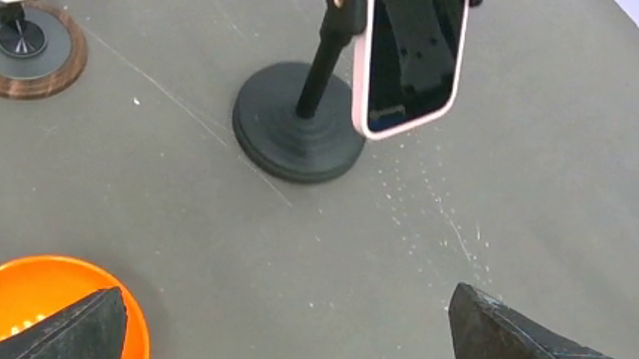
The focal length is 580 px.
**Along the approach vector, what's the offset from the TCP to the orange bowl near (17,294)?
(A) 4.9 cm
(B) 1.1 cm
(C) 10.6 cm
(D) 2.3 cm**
C

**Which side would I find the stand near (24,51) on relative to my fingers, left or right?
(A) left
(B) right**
A

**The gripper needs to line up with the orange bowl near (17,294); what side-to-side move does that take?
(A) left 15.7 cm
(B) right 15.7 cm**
A

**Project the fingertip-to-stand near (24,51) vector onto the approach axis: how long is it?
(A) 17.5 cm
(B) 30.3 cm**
B

